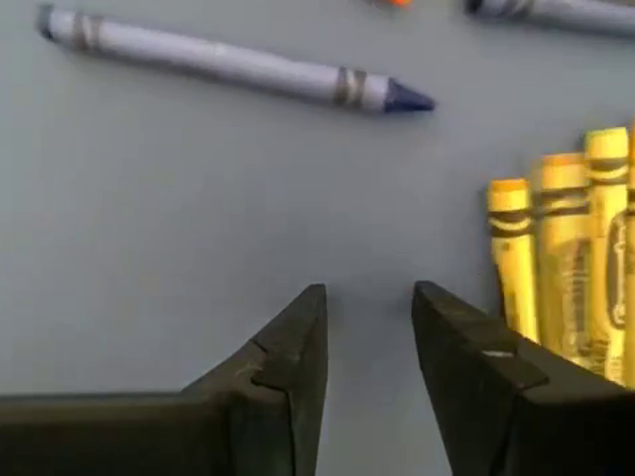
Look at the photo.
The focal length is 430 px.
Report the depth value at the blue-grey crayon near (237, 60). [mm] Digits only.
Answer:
99
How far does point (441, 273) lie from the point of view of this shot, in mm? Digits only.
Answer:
108
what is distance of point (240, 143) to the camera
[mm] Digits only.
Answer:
107
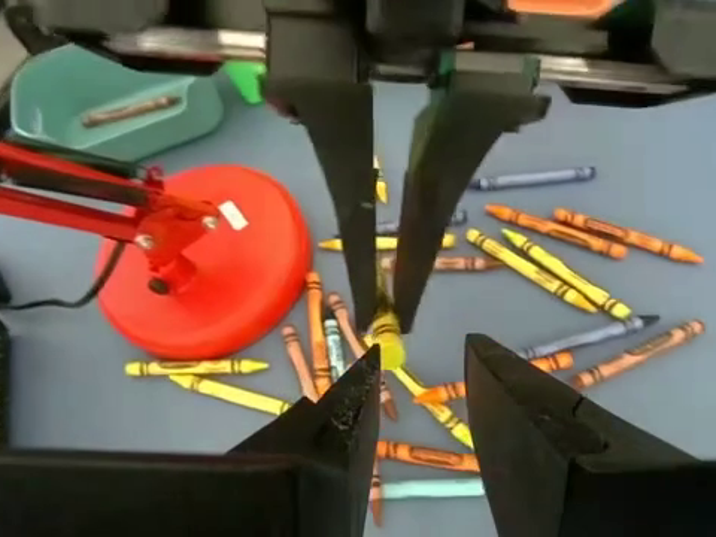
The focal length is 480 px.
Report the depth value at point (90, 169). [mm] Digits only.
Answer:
236
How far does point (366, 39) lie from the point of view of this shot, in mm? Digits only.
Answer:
130
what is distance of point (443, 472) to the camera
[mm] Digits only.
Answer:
255
